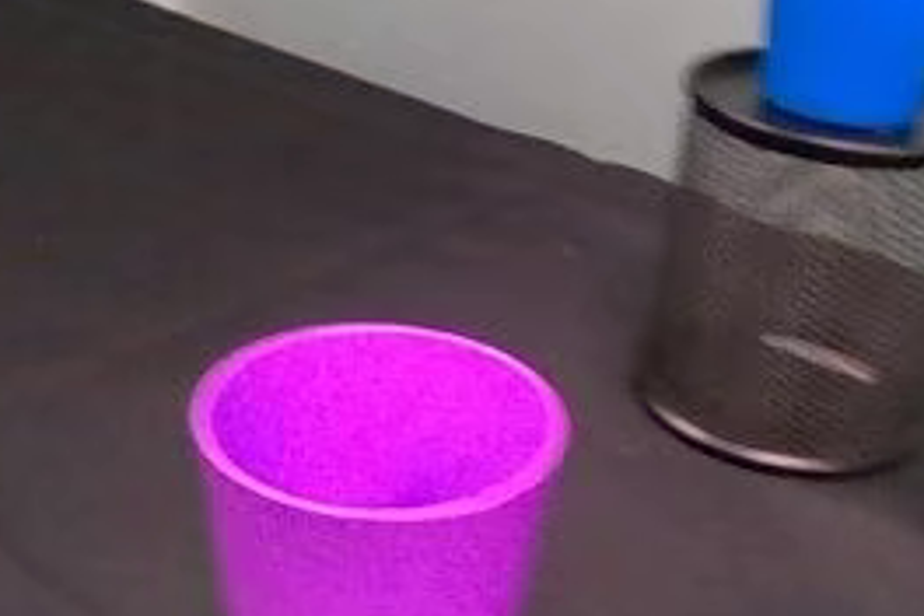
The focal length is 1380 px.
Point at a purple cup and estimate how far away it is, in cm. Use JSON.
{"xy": [376, 456], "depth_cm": 27.7}
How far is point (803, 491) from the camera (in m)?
0.378
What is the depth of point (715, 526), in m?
0.361
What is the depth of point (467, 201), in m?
0.541
